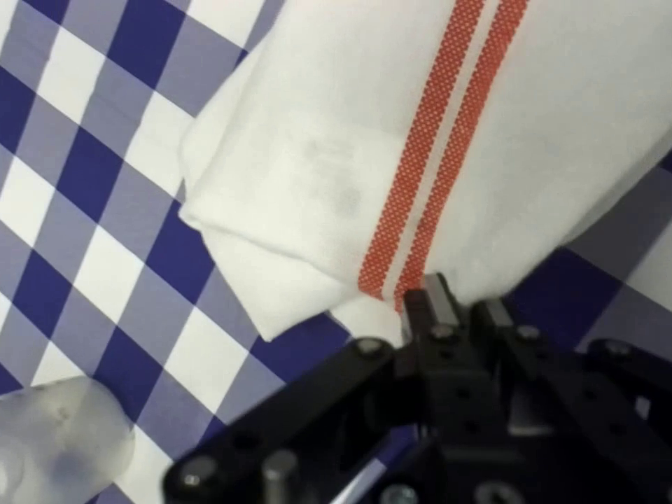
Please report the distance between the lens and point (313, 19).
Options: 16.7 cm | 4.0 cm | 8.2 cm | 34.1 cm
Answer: 16.7 cm
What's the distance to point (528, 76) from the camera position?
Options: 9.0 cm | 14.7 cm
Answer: 14.7 cm
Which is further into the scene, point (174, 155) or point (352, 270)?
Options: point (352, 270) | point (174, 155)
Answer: point (174, 155)
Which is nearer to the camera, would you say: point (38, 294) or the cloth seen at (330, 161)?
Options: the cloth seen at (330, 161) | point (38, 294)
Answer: the cloth seen at (330, 161)
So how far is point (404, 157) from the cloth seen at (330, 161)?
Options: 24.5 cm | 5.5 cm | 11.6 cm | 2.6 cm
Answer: 2.6 cm
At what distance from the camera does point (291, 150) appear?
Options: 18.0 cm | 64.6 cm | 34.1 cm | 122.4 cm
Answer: 18.0 cm
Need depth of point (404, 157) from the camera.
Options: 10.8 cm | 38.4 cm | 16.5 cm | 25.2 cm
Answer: 16.5 cm
